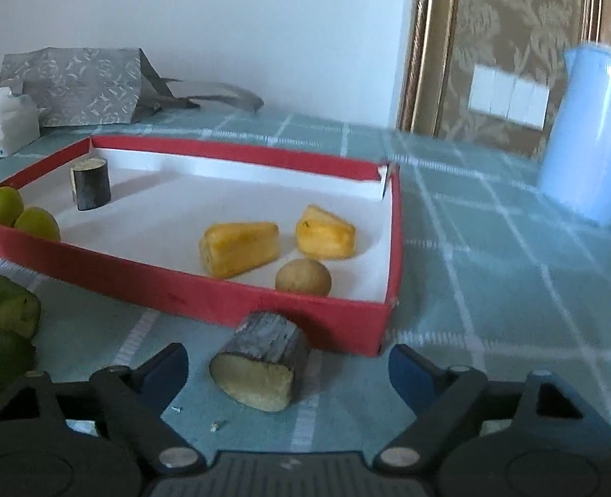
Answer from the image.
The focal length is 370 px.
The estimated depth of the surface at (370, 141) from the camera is 53 centimeters.
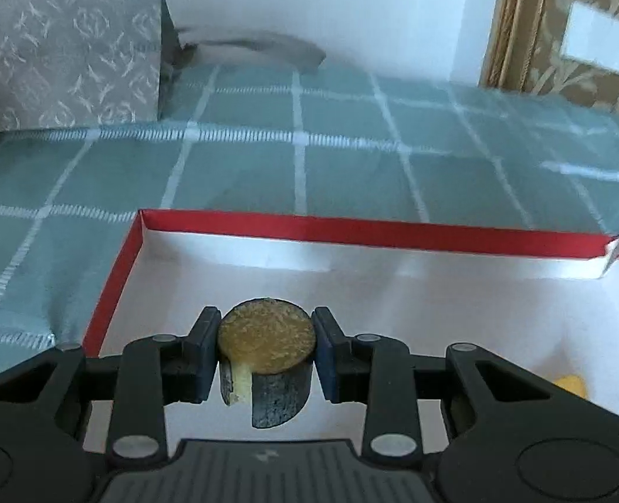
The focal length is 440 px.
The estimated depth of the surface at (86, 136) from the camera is 34 centimeters.
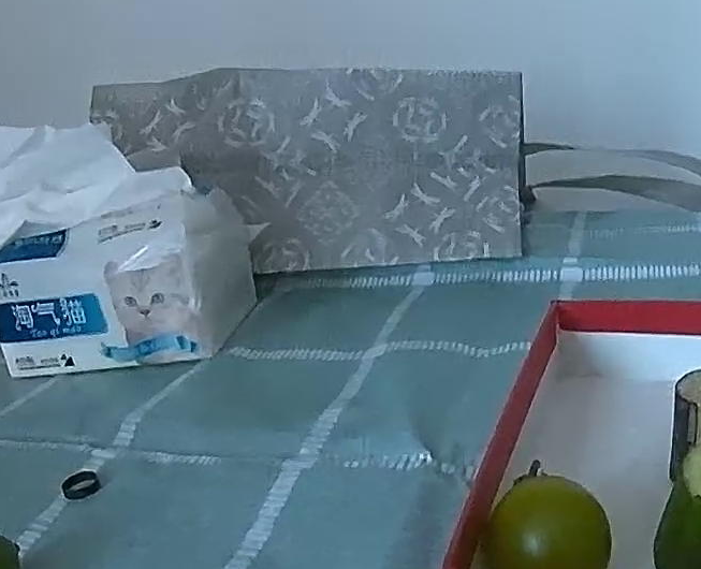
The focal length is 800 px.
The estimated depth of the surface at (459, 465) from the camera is 29 centimeters.
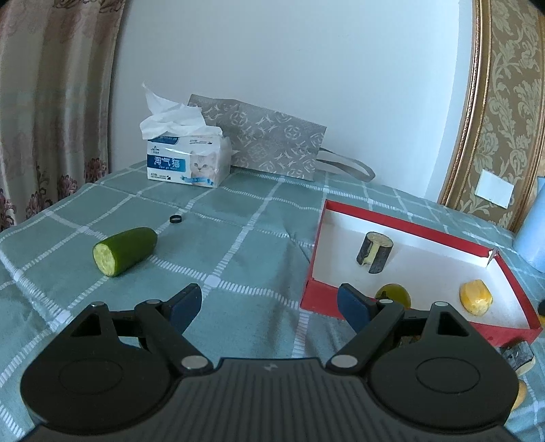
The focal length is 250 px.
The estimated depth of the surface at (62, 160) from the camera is 67 centimeters.
